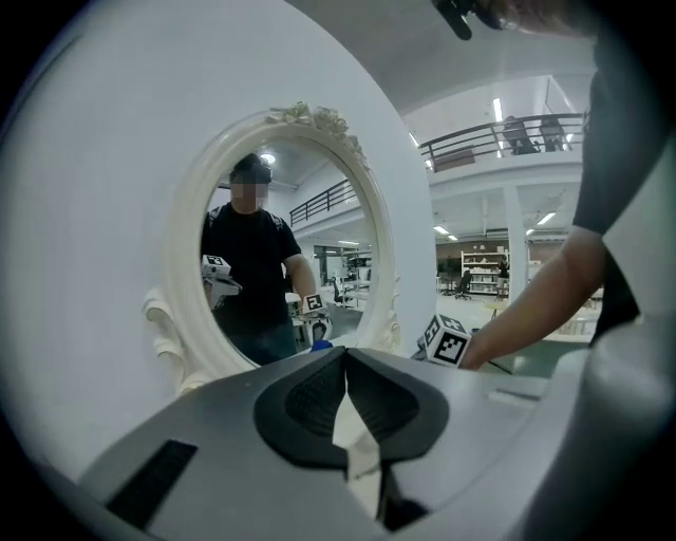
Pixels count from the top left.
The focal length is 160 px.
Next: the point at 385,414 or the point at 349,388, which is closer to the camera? The point at 385,414
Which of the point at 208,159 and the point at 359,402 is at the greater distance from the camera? The point at 208,159
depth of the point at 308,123 Roughly 10.9 inches
